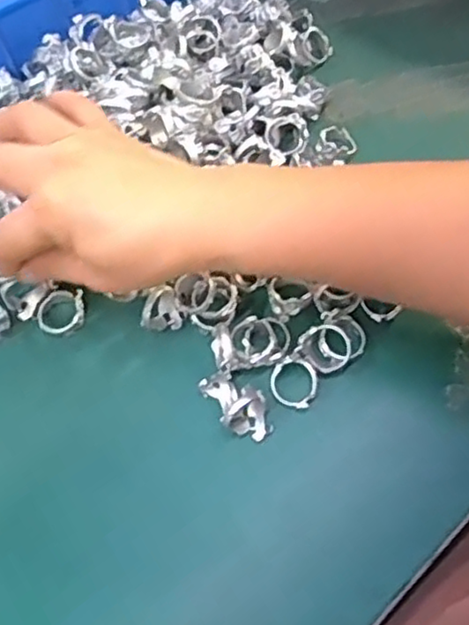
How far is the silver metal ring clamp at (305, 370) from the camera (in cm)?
34.7
